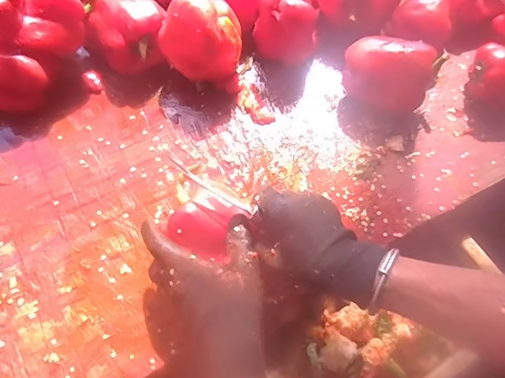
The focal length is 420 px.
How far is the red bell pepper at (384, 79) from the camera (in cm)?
52.0
